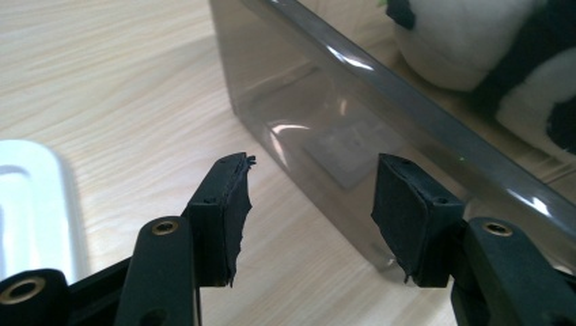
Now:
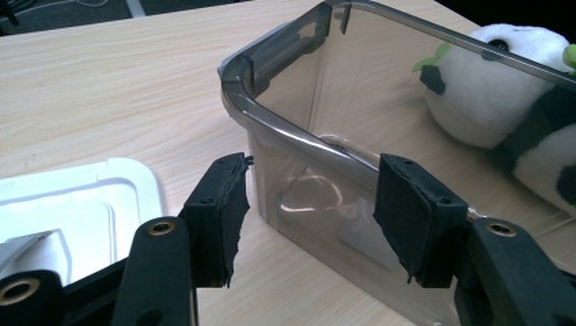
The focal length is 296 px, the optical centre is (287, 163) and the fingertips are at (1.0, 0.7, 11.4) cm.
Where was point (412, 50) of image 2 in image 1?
out of view
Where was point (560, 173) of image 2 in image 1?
[551, 111]
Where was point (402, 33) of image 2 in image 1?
out of view
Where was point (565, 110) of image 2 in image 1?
[562, 31]
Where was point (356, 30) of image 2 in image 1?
out of view
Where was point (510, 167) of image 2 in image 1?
[491, 111]
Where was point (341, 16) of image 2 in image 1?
out of view
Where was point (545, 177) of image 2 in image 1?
[533, 118]
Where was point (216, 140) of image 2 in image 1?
[143, 107]
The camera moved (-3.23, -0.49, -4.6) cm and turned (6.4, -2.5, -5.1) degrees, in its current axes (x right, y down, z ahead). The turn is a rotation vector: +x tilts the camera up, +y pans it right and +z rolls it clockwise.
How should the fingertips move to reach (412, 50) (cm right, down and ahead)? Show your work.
In image 1: out of view, so can't triangulate
Estimated depth: about 23.3 cm
Right of the camera = (x - centre x) * depth / focal length = (412 - 287) * 23.3 / 296 = 9.8 cm
Down from the camera = (y - centre y) * depth / focal length = (50 - 163) * 23.3 / 296 = -8.9 cm
From the fingertips = (right, down, depth) - fingertips = (9.8, -8.9, 23.3) - (1.0, 0.7, 11.4) = (8.8, -9.6, 11.9) cm
Between the fingers? no
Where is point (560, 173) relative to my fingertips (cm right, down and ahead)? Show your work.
In image 1: (551, 111)
Lens distortion: small
Without the rotation = (551, 111) rotated by (-6.4, 2.5, 5.1) degrees = (575, 168)
Parallax in x = 575 - 560 = 15 px
Pixels from centre = 575 - 287 = 288 px
Depth = (focal length * move right - pixels from centre * move ahead) / parallax = (296 * (-3.23) - 288 * (-4.6)) / 15 = (-956.08 - (-1324.8)) / 15 = 368.72 / 15 = 24.6 cm
Right of the camera: about 22.9 cm
Down from the camera: about 0.8 cm
From the fingertips = (right, down, depth) - fingertips = (22.9, 0.8, 24.6) - (1.0, 0.7, 11.4) = (21.9, 0.1, 13.2) cm
Between the fingers? no
